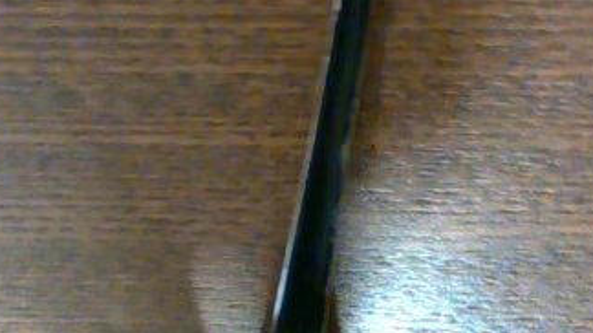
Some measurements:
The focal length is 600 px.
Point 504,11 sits 78 mm from the camera.
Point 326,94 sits 80 mm from the camera.
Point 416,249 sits 89 mm from the camera.
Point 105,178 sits 83 mm from the camera.
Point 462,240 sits 89 mm from the camera.
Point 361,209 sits 86 mm from the camera.
